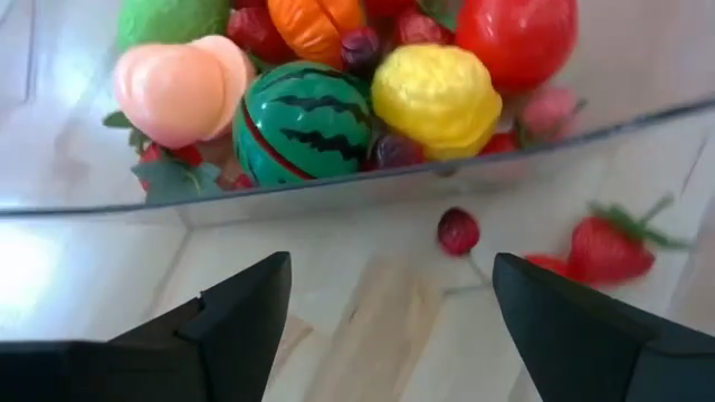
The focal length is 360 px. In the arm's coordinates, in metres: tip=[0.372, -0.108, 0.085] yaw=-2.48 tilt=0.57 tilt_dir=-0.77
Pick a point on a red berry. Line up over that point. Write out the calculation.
Red berry: at (458, 228)
Where the gripper would land: (394, 274)
Gap right in the image ≈ 0.032 m
Gap up in the image ≈ 0.021 m
Image right, in the arm's axes = (cos(yaw), sin(yaw)) = (cos(-2.48), sin(-2.48)) = (-0.789, -0.614)
Image up, in the arm's axes = (-sin(yaw), cos(yaw)) = (0.614, -0.789)
Move = gap right × image right + gap up × image up = 0.032 × (-0.789, -0.614) + 0.021 × (0.614, -0.789) = (-0.012, -0.036) m
Goal = tip + move = (0.372, -0.108) + (-0.012, -0.036) = (0.360, -0.144) m
Length of the move = √((-0.012)² + (-0.036)²) = 0.038 m
Lined up before moving (within 0.02 m)? 0.038 ≥ 0.02, so no
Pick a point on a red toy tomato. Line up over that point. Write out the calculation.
Red toy tomato: at (517, 32)
Where the gripper would land: (394, 274)
Gap right in the image ≈ 0.055 m
Gap up in the image ≈ 0.099 m
Image right, in the arm's axes = (cos(yaw), sin(yaw)) = (cos(-2.48), sin(-2.48)) = (-0.789, -0.614)
Image up, in the arm's axes = (-sin(yaw), cos(yaw)) = (0.614, -0.789)
Move = gap right × image right + gap up × image up = 0.055 × (-0.789, -0.614) + 0.099 × (0.614, -0.789) = (0.017, -0.112) m
Goal = tip + move = (0.372, -0.108) + (0.017, -0.112) = (0.389, -0.220) m
Length of the move = √(0.017² + (-0.112)²) = 0.113 m
Lined up before moving (within 0.02 m)? 0.113 ≥ 0.02, so no
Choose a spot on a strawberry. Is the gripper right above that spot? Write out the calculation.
Strawberry: at (611, 258)
Where the gripper would land: (394, 274)
Gap right in the image ≈ 0.091 m
Gap up in the image ≈ 0.006 m
Image right, in the arm's axes = (cos(yaw), sin(yaw)) = (cos(-2.48), sin(-2.48)) = (-0.789, -0.614)
Image up, in the arm's axes = (-sin(yaw), cos(yaw)) = (0.614, -0.789)
Move = gap right × image right + gap up × image up = 0.091 × (-0.789, -0.614) + 0.006 × (0.614, -0.789) = (-0.068, -0.061) m
Goal = tip + move = (0.372, -0.108) + (-0.068, -0.061) = (0.304, -0.169) m
Length of the move = √((-0.068)² + (-0.061)²) = 0.091 m
Lined up (within 0.02 m)? 0.091 ≥ 0.02, so no
